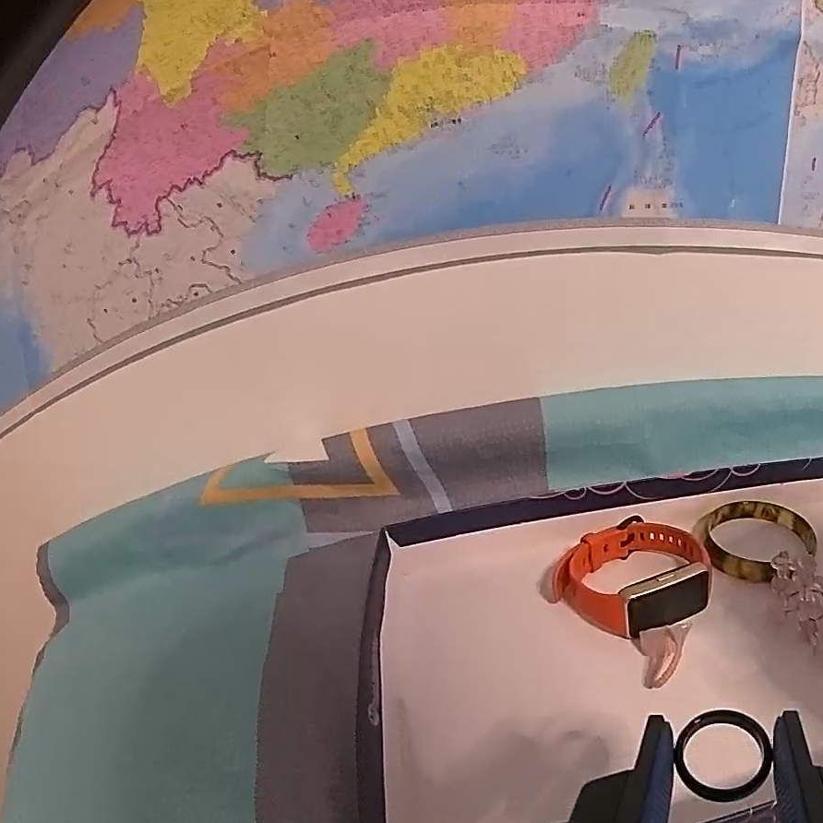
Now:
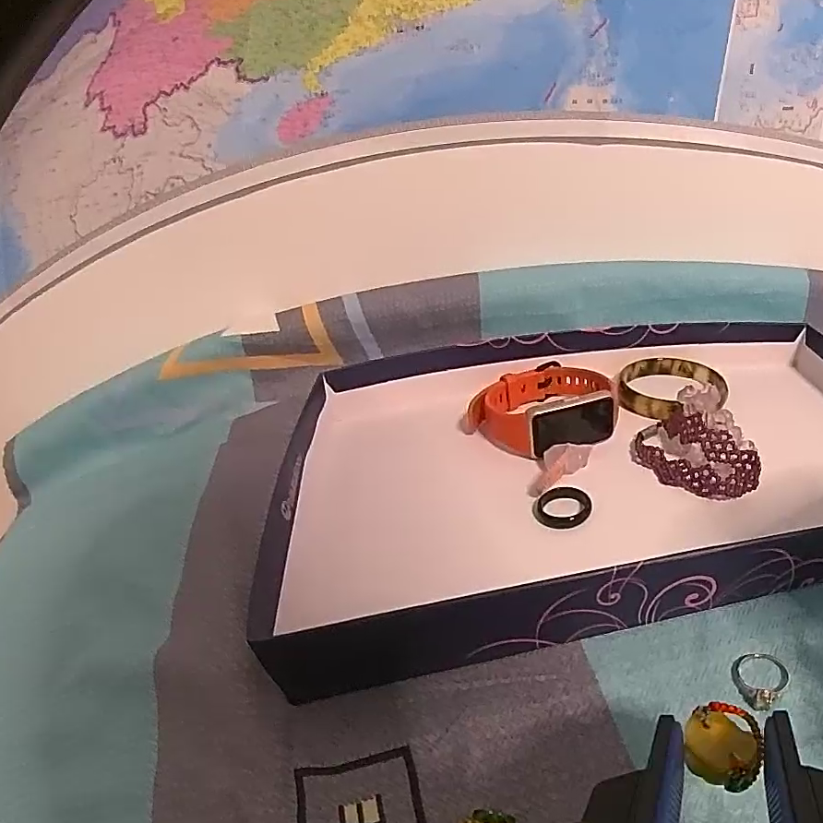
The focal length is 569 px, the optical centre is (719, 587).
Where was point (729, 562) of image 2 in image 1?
out of view
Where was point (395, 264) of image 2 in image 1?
[448, 387]
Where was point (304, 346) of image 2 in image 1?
[355, 476]
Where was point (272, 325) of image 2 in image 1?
[320, 453]
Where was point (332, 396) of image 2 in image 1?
[397, 551]
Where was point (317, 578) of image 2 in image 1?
[415, 782]
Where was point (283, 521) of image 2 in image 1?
[372, 729]
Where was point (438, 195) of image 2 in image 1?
[491, 312]
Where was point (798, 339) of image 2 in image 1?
out of view
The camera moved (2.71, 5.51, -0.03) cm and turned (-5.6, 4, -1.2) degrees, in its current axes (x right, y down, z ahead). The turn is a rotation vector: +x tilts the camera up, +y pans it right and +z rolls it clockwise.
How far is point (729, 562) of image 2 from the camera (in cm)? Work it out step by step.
Same point in image 1: out of view, so can't triangulate
Estimated depth: about 18.3 cm
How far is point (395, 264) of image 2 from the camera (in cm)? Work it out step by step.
Same point in image 1: (448, 387)
Lens distortion: too large to triangulate
Estimated depth: about 28.4 cm
